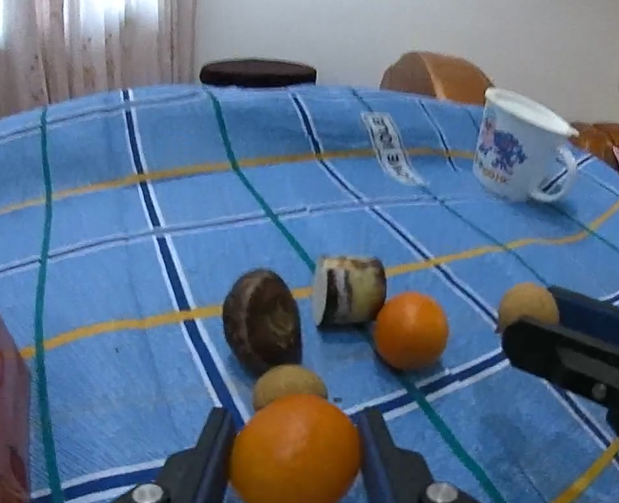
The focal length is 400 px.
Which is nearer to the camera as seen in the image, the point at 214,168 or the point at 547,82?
the point at 214,168

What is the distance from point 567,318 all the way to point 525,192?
290 mm

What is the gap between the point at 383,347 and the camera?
0.168m

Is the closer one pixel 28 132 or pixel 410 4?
pixel 28 132

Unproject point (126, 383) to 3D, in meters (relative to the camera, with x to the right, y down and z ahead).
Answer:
(-0.078, 0.054, 0.148)

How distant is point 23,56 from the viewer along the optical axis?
0.909 meters

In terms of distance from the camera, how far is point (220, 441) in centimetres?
9.3

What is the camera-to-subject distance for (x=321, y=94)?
1.237ft

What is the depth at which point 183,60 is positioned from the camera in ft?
6.723

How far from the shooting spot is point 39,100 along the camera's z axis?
102.2 cm

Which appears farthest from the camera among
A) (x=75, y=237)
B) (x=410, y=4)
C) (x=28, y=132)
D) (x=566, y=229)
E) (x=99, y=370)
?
(x=410, y=4)

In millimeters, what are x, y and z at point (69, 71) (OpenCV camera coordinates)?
(-870, -717, 1187)

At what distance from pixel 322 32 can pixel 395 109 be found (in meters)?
2.125

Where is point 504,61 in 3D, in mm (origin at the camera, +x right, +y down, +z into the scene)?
(1235, -1269, 2126)

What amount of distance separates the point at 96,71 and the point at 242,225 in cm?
156.0

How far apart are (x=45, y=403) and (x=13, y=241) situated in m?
0.149

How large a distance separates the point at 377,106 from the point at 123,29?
1705 millimetres

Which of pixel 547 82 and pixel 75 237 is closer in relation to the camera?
pixel 75 237

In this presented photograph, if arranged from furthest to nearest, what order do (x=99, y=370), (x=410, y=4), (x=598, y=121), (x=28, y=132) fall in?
(x=598, y=121)
(x=410, y=4)
(x=28, y=132)
(x=99, y=370)

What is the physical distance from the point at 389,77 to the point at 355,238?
5.984ft

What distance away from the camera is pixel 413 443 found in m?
0.143

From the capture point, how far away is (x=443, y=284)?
0.229 metres

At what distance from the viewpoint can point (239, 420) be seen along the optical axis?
142 mm
